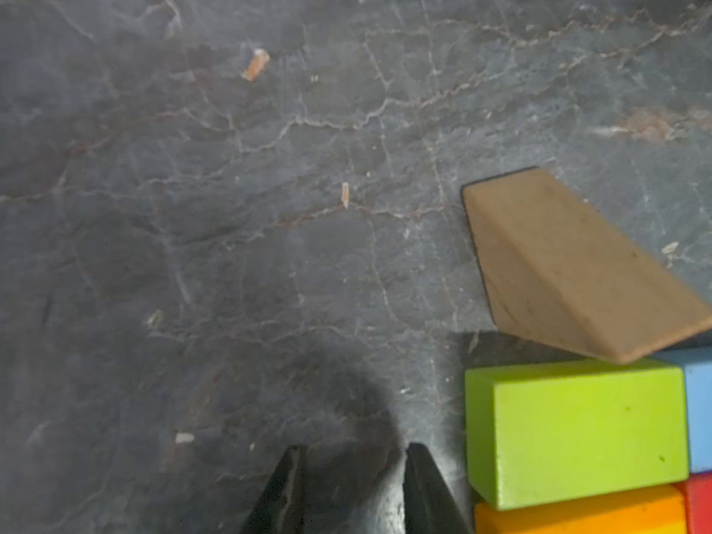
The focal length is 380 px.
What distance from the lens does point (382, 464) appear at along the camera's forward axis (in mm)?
103

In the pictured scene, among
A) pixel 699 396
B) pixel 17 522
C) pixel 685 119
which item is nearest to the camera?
pixel 17 522

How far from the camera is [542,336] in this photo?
92mm

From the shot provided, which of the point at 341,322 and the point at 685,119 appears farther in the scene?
the point at 685,119

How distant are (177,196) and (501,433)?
0.098m

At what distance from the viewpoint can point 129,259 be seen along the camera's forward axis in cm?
9.0

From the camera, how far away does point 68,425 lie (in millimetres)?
86

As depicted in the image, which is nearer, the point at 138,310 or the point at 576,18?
the point at 138,310

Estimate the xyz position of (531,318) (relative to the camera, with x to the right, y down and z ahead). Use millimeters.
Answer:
(43, 12, 94)

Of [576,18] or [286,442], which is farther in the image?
[576,18]

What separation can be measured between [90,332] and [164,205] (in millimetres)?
33

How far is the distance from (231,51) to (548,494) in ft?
0.443

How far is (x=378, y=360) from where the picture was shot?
4.08 inches

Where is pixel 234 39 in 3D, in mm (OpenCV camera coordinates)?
(-32, -55, 97)

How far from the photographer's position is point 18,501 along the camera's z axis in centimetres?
8.4

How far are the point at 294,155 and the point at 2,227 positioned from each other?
69 mm

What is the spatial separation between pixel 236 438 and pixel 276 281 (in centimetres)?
3.8

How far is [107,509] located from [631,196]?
0.170 m

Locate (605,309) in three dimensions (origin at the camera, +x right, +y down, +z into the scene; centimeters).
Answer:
(5.5, 0.9, 8.3)

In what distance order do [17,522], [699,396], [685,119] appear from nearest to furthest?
[17,522] < [699,396] < [685,119]

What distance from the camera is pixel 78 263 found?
0.287 feet

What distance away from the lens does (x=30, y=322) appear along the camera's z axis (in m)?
0.085

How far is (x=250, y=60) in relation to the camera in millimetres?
97
